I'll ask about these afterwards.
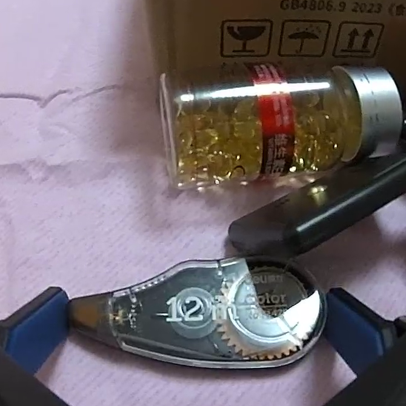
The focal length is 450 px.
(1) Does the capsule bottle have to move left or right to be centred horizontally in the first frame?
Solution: left
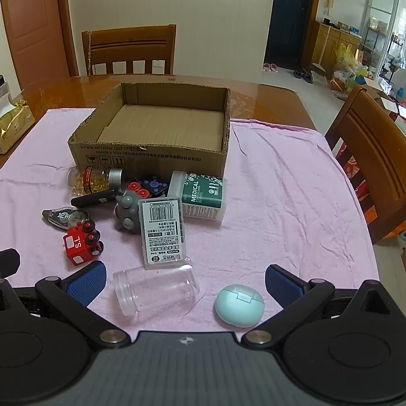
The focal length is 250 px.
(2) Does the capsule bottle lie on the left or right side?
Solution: left
